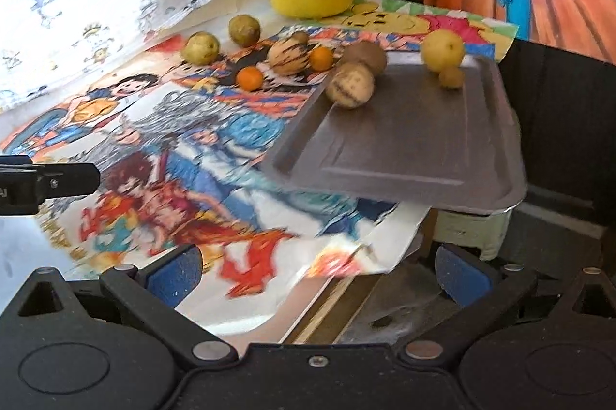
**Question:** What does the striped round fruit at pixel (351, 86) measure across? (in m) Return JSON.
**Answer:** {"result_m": 0.043}

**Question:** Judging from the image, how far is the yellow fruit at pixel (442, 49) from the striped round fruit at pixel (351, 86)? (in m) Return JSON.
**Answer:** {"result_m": 0.132}

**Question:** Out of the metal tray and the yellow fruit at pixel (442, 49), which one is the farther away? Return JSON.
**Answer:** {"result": "yellow fruit"}

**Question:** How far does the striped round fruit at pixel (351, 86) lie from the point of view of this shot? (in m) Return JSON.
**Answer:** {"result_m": 0.346}

